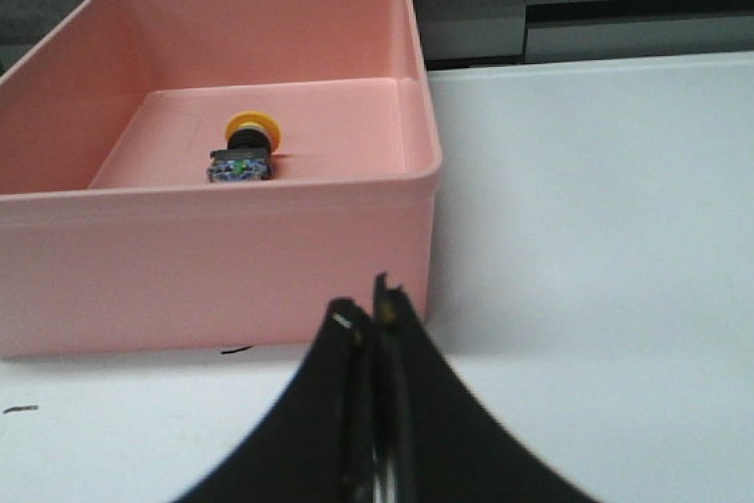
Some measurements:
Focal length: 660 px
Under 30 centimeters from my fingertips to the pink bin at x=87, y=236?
yep
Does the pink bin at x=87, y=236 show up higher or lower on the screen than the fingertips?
higher
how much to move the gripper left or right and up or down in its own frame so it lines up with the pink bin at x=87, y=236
left by 11.9 centimeters; down by 5.5 centimeters
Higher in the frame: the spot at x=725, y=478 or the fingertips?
the fingertips
